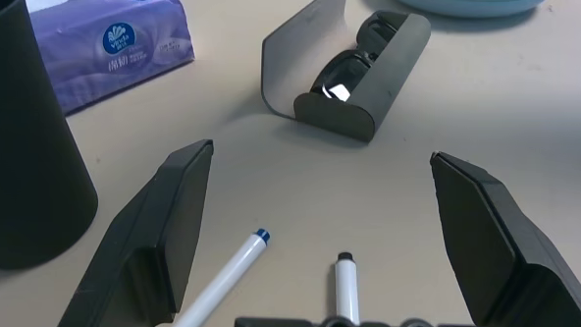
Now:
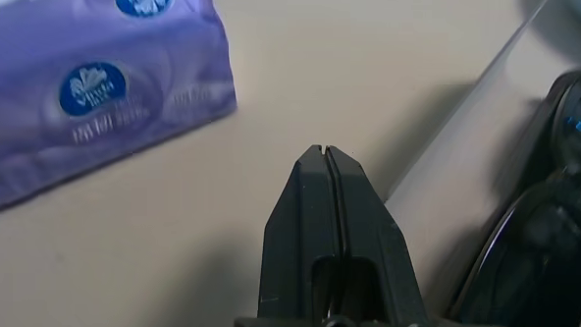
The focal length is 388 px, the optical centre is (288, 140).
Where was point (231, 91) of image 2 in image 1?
[190, 46]
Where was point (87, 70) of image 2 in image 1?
[116, 27]
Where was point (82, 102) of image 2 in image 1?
[113, 46]
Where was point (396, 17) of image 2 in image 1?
[284, 9]
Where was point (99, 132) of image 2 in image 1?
[121, 65]
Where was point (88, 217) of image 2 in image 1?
[120, 111]
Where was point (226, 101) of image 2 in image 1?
[187, 52]
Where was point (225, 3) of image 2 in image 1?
hidden
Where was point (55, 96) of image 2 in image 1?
[101, 41]
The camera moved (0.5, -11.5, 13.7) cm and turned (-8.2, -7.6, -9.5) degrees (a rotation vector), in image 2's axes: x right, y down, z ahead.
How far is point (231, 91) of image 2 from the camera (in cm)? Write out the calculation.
Same point in image 1: (190, 46)
Lens distortion: small
Without the rotation = (190, 46) rotated by (8.2, 7.6, 9.5) degrees = (262, -24)
Shift in y = -24 − 91 = -115 px
Pixels from centre = -24 − 140 = -164 px
Depth = (focal length × move down − pixels from centre × move ahead) ÷ shift = (388 × (-11.5) − (-164) × 13.7) ÷ (-115) = (-4462 − (-2246.8)) ÷ (-115) = -2215.2 ÷ (-115) = 19.3 cm
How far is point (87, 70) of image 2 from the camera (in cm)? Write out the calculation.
Same point in image 1: (116, 27)
Lens distortion: small
Without the rotation = (116, 27) rotated by (8.2, 7.6, 9.5) degrees = (192, -53)
Shift in y = -53 − 70 = -123 px
Pixels from centre = -53 − 140 = -193 px
Depth = (focal length × move down − pixels from centre × move ahead) ÷ shift = (388 × (-11.5) − (-193) × 13.7) ÷ (-123) = (-4462 − (-2644.1)) ÷ (-123) = -1817.9 ÷ (-123) = 14.8 cm
